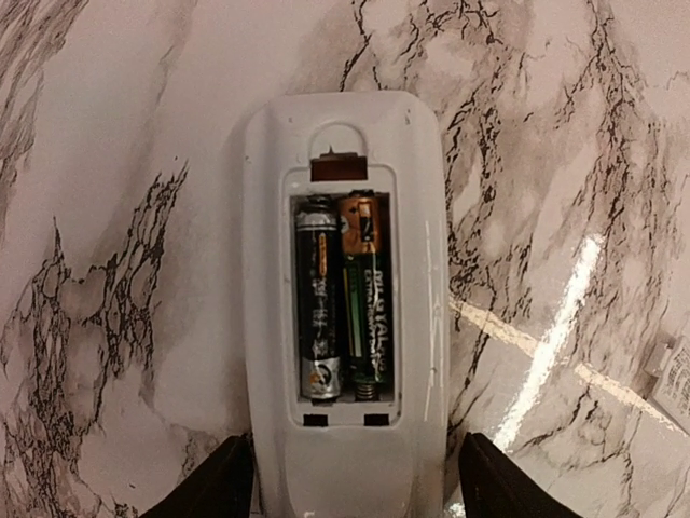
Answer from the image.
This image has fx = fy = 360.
**Question:** The spot at column 307, row 142 vs the spot at column 163, row 376, which is nearer the lens?
**Answer:** The spot at column 307, row 142

**Question:** Please tell me the depth of the spot at column 221, row 105 as seen from the camera. A rough figure will do. Spell it out.
**Answer:** Ninety-nine millimetres

**Question:** What's the depth of the spot at column 252, row 38 in this frame? A rough figure will do. Spell it out.
**Answer:** One hundred millimetres

